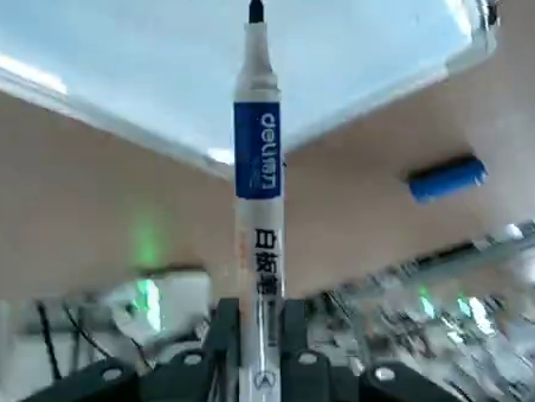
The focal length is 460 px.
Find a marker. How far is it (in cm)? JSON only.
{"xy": [258, 178], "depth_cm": 12.9}
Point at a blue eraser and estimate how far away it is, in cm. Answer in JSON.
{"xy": [461, 173], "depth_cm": 66.9}
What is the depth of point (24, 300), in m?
0.809
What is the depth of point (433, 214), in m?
0.929
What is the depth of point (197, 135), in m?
0.429
